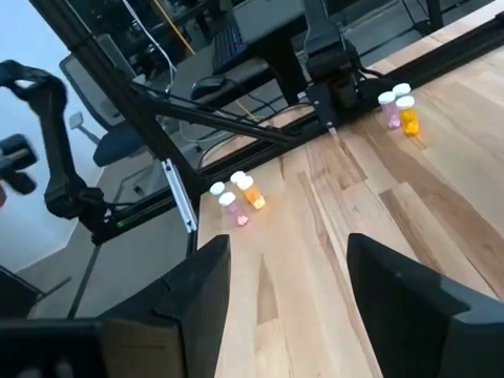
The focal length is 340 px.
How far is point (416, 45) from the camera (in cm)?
76.6
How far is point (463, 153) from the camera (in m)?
0.478
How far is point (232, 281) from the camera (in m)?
0.509
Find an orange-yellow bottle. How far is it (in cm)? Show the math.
Location: (247, 185)
Endpoints: (241, 177), (261, 206)
Size in the image = √((261 − 241)² + (206 − 177)²) = 35 px
Real size ≈ 6.4 cm
Distance = focal length × real size ÷ size in the image = 340 × 6.4 ÷ 35 = 62.2 cm
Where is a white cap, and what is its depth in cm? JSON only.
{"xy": [386, 98], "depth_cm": 55.7}
